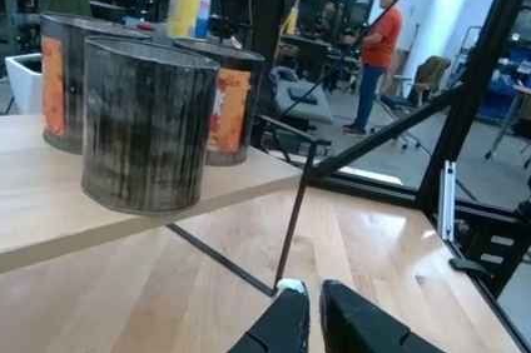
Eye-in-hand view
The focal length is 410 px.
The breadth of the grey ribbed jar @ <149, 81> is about 0.07m.
